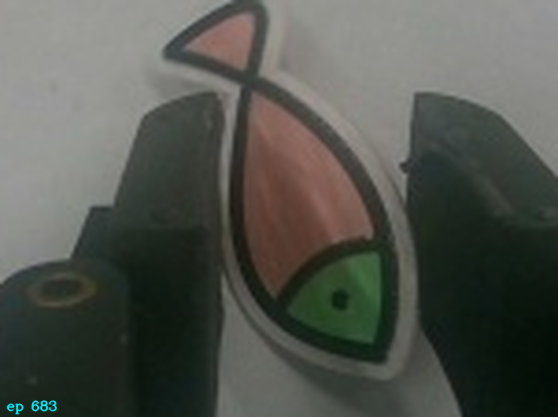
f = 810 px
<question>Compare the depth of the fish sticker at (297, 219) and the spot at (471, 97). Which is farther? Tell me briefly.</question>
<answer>The spot at (471, 97) is the more distant one.</answer>
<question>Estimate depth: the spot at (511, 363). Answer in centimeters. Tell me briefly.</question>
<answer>I'd estimate 7.8 cm.</answer>
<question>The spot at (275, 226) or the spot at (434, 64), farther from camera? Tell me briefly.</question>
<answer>I'd go with the spot at (434, 64).</answer>
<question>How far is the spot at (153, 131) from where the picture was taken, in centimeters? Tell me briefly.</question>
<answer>It's 9.3 cm away.</answer>
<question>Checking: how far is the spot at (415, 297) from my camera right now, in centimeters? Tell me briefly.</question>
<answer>9.4 cm.</answer>
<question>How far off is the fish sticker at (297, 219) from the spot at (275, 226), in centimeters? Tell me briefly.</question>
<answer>roughly 0.3 cm</answer>
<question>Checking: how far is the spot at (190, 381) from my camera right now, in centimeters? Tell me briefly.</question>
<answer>Close to 7.7 cm.</answer>
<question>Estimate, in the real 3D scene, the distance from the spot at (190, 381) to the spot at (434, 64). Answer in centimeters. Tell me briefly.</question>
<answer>Straight line: 7.2 cm.</answer>
